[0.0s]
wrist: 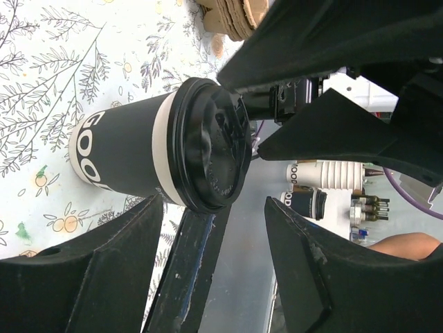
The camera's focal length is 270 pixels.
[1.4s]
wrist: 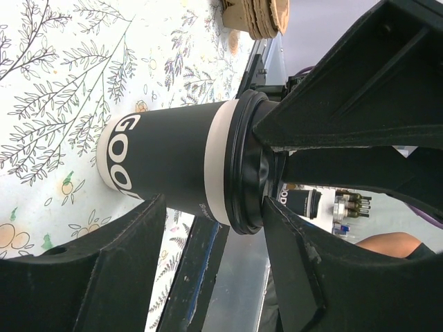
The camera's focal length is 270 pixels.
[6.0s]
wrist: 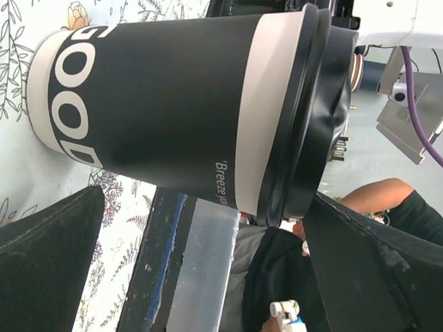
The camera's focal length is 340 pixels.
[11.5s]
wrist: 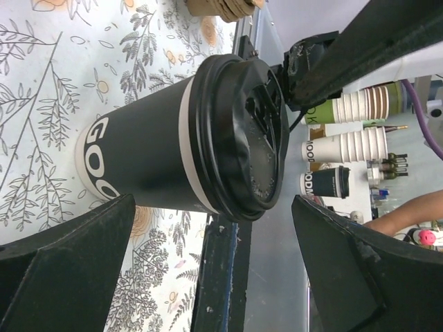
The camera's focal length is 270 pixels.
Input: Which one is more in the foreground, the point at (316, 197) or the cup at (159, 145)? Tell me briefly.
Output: Closer: the cup at (159, 145)
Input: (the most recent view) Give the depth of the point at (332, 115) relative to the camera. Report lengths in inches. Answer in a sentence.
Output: It's 30.3 in away.
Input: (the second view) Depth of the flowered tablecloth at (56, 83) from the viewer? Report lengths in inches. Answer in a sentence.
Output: The camera is 6.4 in from the flowered tablecloth at (56, 83).
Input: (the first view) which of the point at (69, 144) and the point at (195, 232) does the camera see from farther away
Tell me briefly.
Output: The point at (195, 232).
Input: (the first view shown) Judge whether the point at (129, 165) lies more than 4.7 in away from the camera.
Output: Yes.
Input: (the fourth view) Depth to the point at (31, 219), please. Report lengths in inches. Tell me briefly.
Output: Estimated at 5.9 in.
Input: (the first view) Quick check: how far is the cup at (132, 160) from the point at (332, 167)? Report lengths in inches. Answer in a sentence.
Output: They're about 29.4 in apart.
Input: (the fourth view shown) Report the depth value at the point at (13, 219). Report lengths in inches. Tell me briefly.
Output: 5.6 in.
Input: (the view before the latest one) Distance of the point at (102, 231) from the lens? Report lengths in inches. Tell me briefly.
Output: Close to 8.4 in.
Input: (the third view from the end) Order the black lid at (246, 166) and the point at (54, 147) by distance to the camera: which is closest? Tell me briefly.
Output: Going with the black lid at (246, 166).
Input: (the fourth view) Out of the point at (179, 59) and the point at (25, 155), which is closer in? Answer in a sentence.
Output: The point at (25, 155) is nearer the lens.
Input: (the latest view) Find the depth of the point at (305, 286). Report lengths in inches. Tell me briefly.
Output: 28.2 in from the camera.
